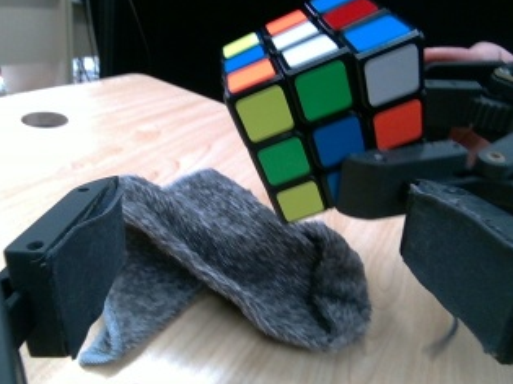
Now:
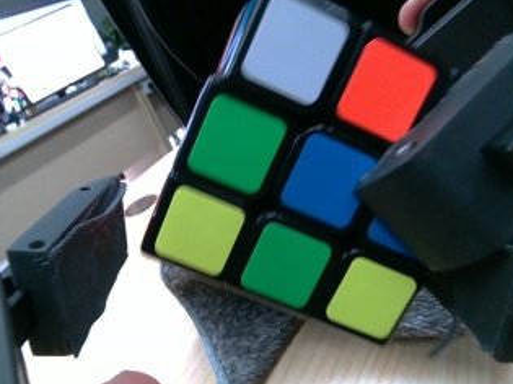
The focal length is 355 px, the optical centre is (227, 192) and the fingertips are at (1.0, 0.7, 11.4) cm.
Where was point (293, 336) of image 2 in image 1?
[185, 310]
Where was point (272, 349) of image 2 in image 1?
[165, 316]
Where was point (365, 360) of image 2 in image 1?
[241, 351]
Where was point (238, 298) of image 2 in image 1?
[147, 259]
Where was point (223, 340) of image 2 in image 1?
[121, 294]
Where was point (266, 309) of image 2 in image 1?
[169, 279]
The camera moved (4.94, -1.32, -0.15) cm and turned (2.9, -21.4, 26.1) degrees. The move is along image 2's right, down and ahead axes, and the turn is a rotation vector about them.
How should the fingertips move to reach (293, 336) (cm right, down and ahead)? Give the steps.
In image 1: (185, 310)
Lens distortion: small
Without the rotation = (185, 310) rotated by (-2.9, 21.4, -26.1) degrees = (382, 313)
Shift in x = 382 - 293 = 89 px
Pixels from centre = 382 - 227 = 155 px
Depth = (focal length * move right - pixels from centre * move ahead) / shift = (355 * 4.94 - 155 * (-0.15)) / 89 = (1753.7 - (-23.25)) / 89 = 1776.95 / 89 = 20.0 cm
Right of the camera = (x - centre x) * depth / focal length = (293 - 227) * 20.0 / 355 = 3.7 cm
Down from the camera = (y - centre y) * depth / focal length = (336 - 192) * 20.0 / 355 = 8.1 cm
Offset = (right, down, depth) - fingertips = (3.7, 8.1, 20.0) - (1.0, 0.7, 11.4) = (2.7, 7.4, 8.6) cm
Would the fingertips close on that exact spot? no
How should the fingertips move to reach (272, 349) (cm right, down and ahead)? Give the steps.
In image 1: (165, 316)
Lens distortion: small
Without the rotation = (165, 316) rotated by (-2.9, 21.4, -26.1) degrees = (364, 325)
Shift in x = 364 - 272 = 92 px
Pixels from centre = 364 - 227 = 137 px
Depth = (focal length * move right - pixels from centre * move ahead) / shift = (355 * 4.94 - 137 * (-0.15)) / 92 = (1753.7 - (-20.55)) / 92 = 1774.25 / 92 = 19.3 cm
Right of the camera = (x - centre x) * depth / focal length = (272 - 227) * 19.3 / 355 = 2.4 cm
Down from the camera = (y - centre y) * depth / focal length = (349 - 192) * 19.3 / 355 = 8.5 cm
Offset = (right, down, depth) - fingertips = (2.4, 8.5, 19.3) - (1.0, 0.7, 11.4) = (1.4, 7.8, 7.9) cm
Would the fingertips close on that exact spot? no
